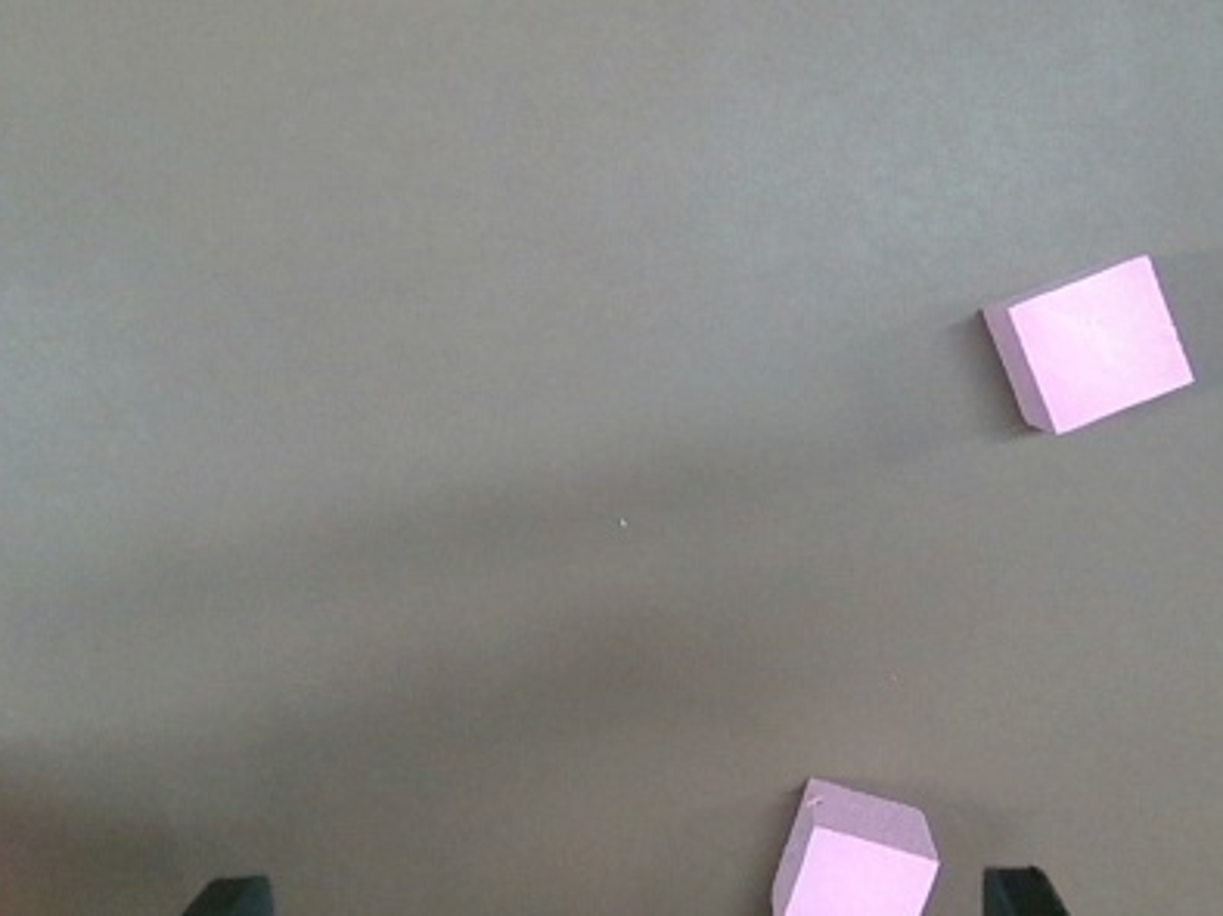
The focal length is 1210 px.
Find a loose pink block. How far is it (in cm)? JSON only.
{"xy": [858, 880], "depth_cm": 54.1}
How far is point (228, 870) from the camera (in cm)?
61.8
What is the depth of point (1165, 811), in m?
0.59
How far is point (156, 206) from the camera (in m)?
0.58
